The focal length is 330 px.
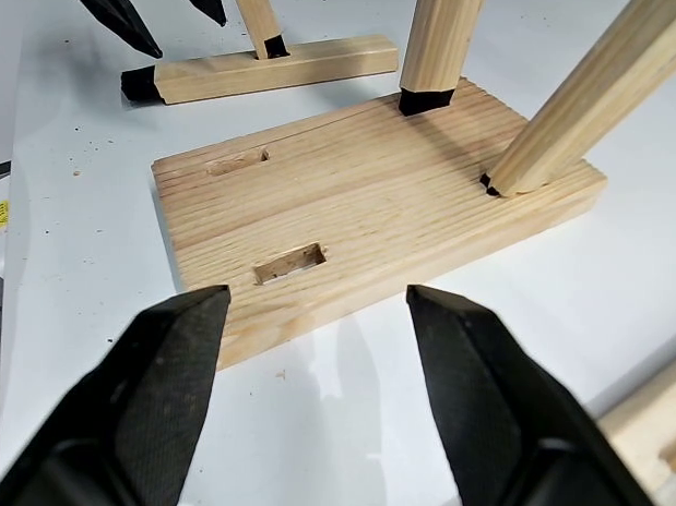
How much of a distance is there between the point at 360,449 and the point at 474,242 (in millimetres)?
111

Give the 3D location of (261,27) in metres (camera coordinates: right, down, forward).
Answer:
(-0.060, -0.176, 0.272)

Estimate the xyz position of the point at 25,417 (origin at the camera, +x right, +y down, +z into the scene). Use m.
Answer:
(-0.137, 0.072, 0.136)

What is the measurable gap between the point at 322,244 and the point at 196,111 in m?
0.194

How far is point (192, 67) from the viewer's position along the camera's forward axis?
0.935 ft

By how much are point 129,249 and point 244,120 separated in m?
0.138

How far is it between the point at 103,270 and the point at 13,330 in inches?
1.95

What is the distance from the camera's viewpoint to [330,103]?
285 millimetres

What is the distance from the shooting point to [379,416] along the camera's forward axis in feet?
0.446

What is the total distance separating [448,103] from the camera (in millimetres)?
232

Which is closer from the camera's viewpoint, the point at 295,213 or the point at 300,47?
the point at 295,213

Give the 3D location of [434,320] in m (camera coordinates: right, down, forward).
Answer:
(0.024, 0.017, 0.082)

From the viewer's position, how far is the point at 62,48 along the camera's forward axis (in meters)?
0.353

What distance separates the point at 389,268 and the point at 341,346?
43mm

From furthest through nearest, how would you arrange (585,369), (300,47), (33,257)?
(300,47), (33,257), (585,369)

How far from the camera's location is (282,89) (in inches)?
11.80

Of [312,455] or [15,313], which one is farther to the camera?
[15,313]

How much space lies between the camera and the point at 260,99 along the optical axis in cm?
29.0

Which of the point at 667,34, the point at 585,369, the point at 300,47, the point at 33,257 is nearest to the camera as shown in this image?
the point at 667,34

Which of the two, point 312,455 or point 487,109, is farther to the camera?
point 487,109

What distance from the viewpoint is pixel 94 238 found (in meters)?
0.198

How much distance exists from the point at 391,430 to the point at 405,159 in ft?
0.478

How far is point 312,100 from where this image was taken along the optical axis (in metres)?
0.287
